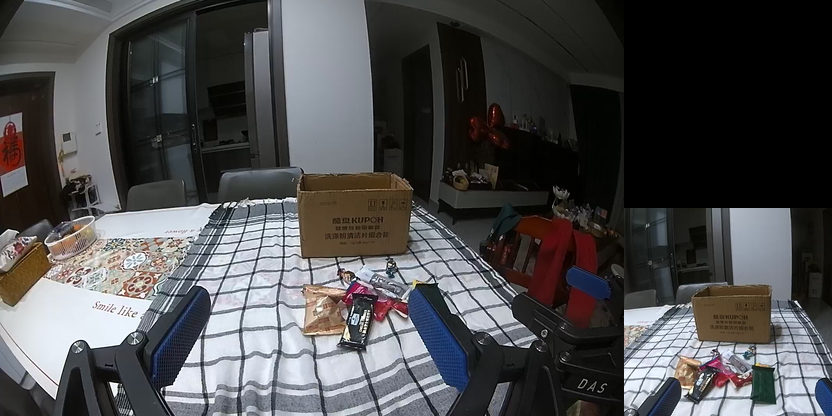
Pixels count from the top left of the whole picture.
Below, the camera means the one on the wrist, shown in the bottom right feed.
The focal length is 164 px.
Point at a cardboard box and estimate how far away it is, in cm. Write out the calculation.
Pixel: (732, 314)
Edge pixels: (693, 314), (771, 314)
Span in pixels = 771 - 693 = 78 px
Physical span ≈ 23.2 cm
Distance from the camera = focal length × physical span / span in pixels = 164 × 23.2 / 78 = 48.8 cm
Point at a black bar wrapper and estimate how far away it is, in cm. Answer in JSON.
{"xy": [703, 383], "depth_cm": 32.5}
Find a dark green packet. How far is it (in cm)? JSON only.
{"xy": [763, 383], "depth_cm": 32.1}
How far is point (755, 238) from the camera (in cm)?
139.9
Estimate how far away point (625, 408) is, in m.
0.26
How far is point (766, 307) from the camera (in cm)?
43.8
